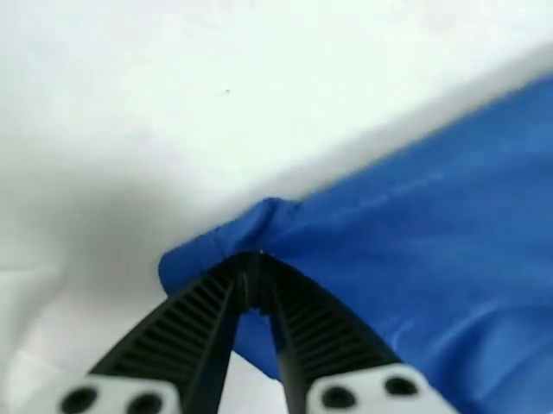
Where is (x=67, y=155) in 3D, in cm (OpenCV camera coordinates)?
(-4.6, -1.1, 9.2)

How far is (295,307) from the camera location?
0.329ft

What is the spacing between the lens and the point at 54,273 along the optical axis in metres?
0.109

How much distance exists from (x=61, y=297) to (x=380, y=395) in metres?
0.091

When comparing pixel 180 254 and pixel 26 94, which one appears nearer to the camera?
pixel 26 94

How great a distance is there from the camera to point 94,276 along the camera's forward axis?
0.367 feet

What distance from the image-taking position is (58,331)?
0.395ft

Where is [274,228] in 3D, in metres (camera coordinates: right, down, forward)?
(0.002, 0.008, 0.122)

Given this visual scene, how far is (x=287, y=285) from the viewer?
0.108 meters

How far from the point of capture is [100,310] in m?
0.119

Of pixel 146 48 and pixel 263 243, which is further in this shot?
pixel 263 243

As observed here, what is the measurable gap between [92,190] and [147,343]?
0.040m

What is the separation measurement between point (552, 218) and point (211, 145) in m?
0.112

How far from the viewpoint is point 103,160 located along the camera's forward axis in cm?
9.4

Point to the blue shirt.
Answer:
(415,224)

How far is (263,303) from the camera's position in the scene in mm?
114
